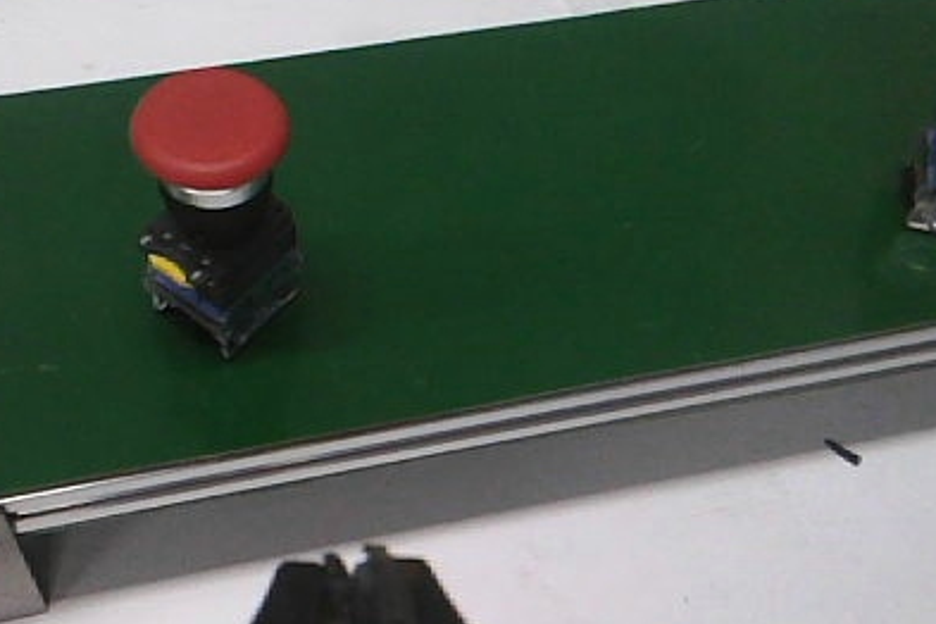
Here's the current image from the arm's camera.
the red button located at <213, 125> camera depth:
11in.
